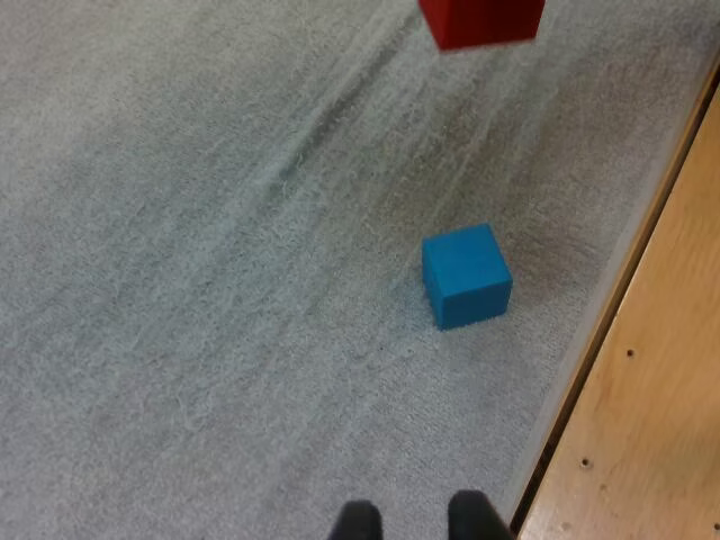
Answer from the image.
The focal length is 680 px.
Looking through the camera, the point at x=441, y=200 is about 17.4 in away.
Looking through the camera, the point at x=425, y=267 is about 15.7 in away.
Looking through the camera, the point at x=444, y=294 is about 14.5 in away.
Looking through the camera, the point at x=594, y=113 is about 18.2 in away.
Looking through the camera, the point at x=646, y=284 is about 15.6 in away.
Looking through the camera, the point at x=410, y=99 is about 19.0 in away.
